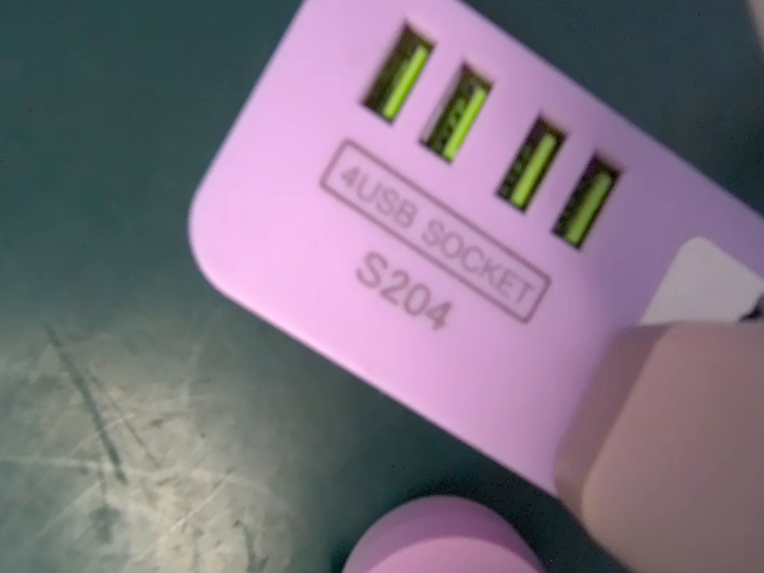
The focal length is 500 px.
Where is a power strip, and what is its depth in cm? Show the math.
Position in the image: (433, 211)
Opposite edges: (413, 409), (621, 117)
Span in the image = √((621 - 413)² + (409 - 117)²) = 359 px
True span ≈ 5.5 cm
Depth = focal length · true span / span in the image = 500 · 5.5 / 359 = 7.7 cm
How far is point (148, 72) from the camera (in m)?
0.096
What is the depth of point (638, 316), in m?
0.082
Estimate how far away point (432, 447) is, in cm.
10.3
